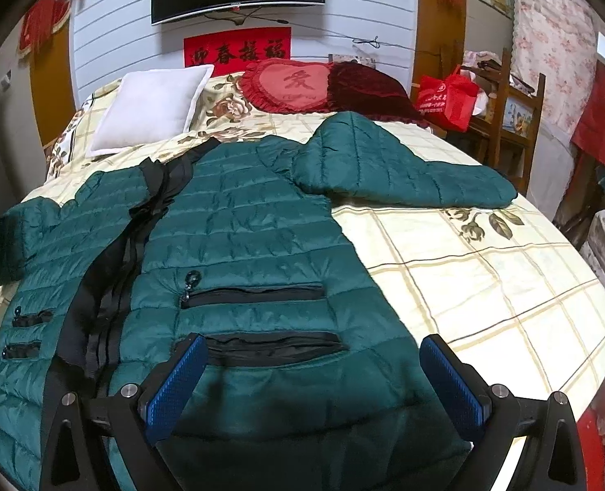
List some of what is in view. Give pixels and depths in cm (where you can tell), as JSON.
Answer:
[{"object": "bed", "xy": [491, 269], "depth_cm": 22.9}, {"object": "white pillow", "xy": [152, 107], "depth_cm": 65.0}, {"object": "red bag", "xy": [447, 98], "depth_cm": 87.4}, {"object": "red heart cushion", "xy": [291, 85], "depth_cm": 92.8}, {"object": "wooden chair", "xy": [497, 113], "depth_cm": 75.2}, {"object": "red banner", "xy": [237, 50]}]

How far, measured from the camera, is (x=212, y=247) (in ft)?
0.729

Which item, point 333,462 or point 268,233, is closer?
point 333,462

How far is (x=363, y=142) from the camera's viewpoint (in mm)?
326

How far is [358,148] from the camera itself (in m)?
0.318

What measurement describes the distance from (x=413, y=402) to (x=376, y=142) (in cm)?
33.2

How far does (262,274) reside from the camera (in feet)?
0.647

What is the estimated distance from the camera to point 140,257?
0.689ft

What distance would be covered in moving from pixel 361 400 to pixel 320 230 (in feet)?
0.530

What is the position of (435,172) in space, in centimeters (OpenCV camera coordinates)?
(21.6, -12.3, 36.3)

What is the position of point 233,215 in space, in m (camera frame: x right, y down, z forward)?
(-0.075, -0.033, 0.267)

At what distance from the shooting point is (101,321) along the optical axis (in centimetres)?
15.3

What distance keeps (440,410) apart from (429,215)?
0.261m

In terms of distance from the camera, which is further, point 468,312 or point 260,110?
point 260,110

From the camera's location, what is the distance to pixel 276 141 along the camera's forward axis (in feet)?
1.393

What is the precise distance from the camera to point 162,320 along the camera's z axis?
159 mm

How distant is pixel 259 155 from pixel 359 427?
0.387m

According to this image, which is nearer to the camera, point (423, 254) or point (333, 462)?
point (333, 462)
